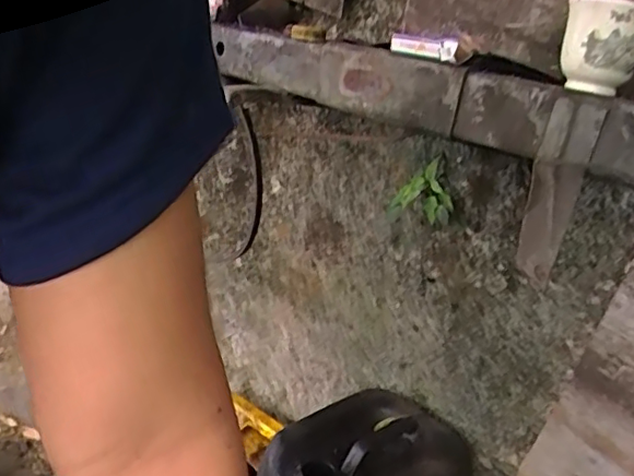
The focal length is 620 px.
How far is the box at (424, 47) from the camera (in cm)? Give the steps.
Opposite edges: (390, 41), (457, 50)
True size ≈ 7.1 cm
Size in pixels = √((457 − 390)² + (50 − 41)²) = 68 px
Distance from the camera = focal length × true size ÷ size in pixels = 620 × 7.1 ÷ 68 = 64.7 cm
